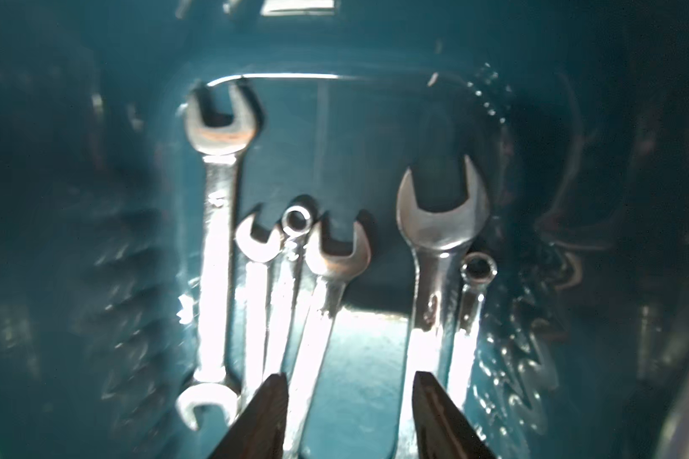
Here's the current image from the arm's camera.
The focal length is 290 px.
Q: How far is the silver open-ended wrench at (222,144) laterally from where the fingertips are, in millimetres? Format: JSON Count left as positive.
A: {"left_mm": 51}
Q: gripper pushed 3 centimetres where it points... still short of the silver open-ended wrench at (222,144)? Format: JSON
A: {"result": true}
